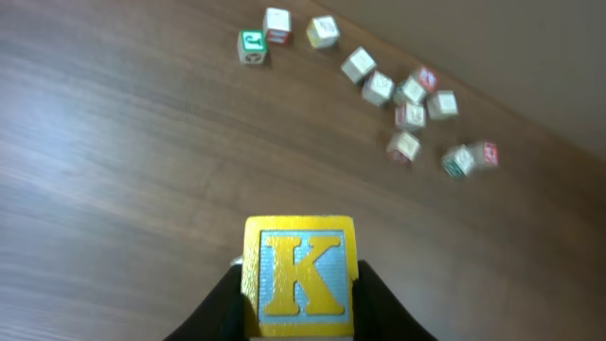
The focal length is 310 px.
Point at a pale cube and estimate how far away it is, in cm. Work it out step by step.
Pixel: (323, 29)
Endpoints: (308, 36), (336, 27)
Apparent span = sqrt((336 - 308)**2 + (36 - 27)**2) = 29 px
Actual span ~ 4.2 cm
Depth = focal length * actual span / apparent span = 310 * 4.2 / 29 = 44.9 cm
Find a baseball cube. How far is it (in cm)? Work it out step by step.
Pixel: (276, 20)
Endpoints: (263, 26), (290, 26)
Apparent span = 290 - 263 = 27 px
Actual span ~ 3.5 cm
Depth = focal length * actual span / apparent span = 310 * 3.5 / 27 = 40.2 cm
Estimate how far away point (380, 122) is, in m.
0.454
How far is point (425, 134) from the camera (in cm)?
47.6
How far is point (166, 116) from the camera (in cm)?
36.4
